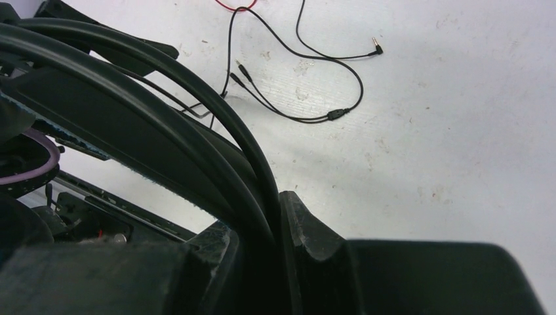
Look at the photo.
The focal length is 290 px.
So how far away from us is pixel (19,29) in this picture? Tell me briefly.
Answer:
Measured from the camera, pixel (19,29) is 7.4 cm away.
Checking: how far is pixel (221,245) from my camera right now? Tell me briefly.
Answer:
The camera sees pixel (221,245) at a depth of 7.3 cm.
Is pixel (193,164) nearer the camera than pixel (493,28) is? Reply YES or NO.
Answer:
YES.
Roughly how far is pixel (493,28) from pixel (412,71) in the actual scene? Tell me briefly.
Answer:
Pixel (493,28) and pixel (412,71) sit about 11.9 cm from each other.
